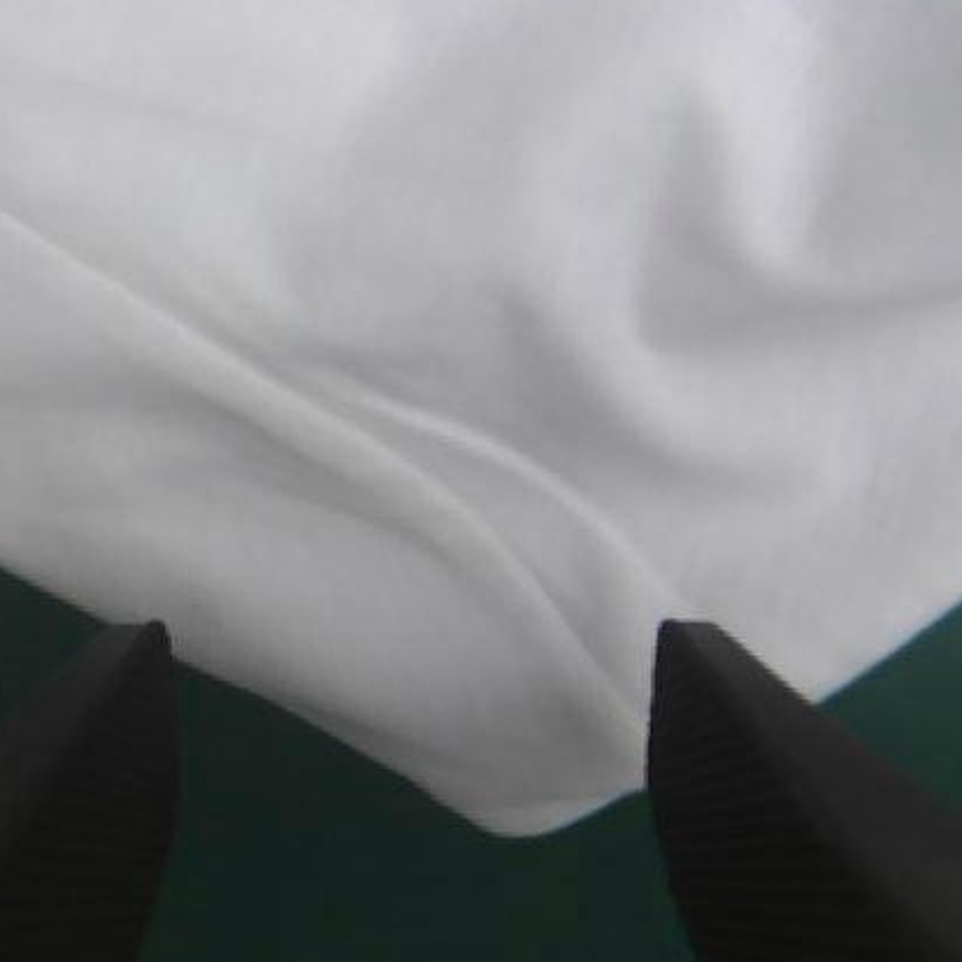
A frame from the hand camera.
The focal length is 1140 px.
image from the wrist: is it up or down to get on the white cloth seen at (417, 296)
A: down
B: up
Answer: B
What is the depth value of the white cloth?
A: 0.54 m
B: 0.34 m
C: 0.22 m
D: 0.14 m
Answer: D
